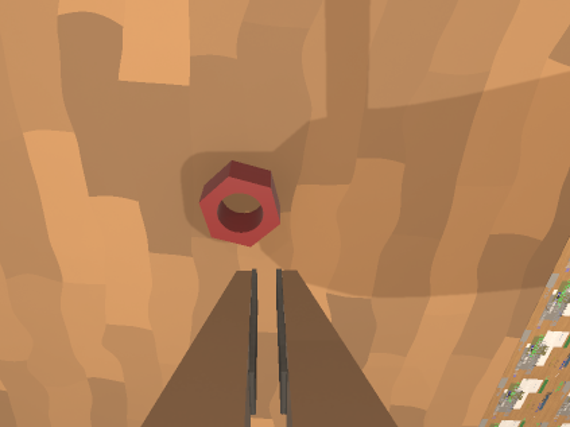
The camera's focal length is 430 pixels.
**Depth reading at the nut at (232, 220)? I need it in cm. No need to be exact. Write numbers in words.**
twenty centimetres

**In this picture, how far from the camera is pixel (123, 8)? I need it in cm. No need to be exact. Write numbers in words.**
sixteen centimetres

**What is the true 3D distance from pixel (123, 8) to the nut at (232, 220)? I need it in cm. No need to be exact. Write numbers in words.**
ten centimetres

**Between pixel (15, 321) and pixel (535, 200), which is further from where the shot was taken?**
pixel (15, 321)

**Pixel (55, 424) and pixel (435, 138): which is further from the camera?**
pixel (55, 424)

